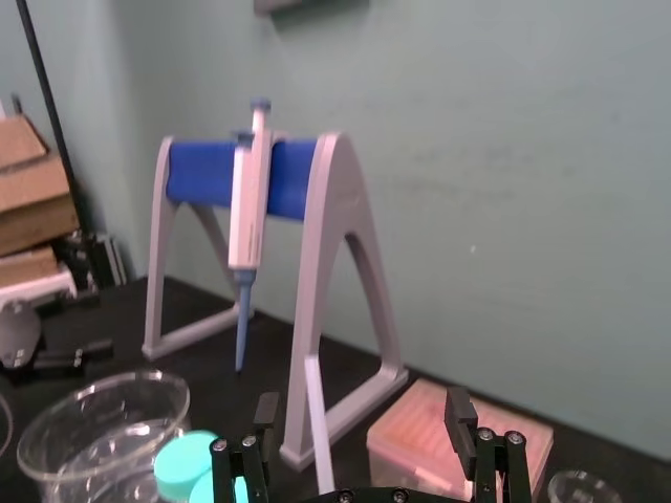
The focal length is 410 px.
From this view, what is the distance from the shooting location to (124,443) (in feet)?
0.94

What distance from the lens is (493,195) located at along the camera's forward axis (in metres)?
0.64

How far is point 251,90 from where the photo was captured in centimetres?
90.5

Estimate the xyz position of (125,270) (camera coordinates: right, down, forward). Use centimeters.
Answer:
(-86.9, 5.2, 166.6)

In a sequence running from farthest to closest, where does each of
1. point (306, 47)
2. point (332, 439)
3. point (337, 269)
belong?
1. point (337, 269)
2. point (306, 47)
3. point (332, 439)

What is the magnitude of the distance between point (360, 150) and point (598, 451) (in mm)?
587

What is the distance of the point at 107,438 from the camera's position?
0.29 metres

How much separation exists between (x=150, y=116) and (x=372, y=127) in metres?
0.79

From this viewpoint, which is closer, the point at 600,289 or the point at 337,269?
the point at 600,289

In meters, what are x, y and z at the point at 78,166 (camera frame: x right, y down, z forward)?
(-1.055, -0.372, 1.651)

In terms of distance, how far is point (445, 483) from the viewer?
0.28 m

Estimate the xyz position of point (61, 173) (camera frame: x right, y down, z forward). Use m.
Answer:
(-1.056, -0.322, 1.553)

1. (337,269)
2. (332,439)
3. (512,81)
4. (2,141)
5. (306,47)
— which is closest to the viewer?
(332,439)

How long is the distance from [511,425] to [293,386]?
0.17m

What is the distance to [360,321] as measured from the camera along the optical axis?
89.0 cm

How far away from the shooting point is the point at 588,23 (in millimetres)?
504

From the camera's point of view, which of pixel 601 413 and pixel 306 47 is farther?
pixel 306 47

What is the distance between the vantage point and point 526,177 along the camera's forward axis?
1.972 feet

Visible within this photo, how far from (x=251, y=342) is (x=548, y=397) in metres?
0.50

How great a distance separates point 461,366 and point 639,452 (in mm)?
427

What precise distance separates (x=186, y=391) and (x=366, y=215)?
7.75 inches

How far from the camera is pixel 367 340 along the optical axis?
0.89m
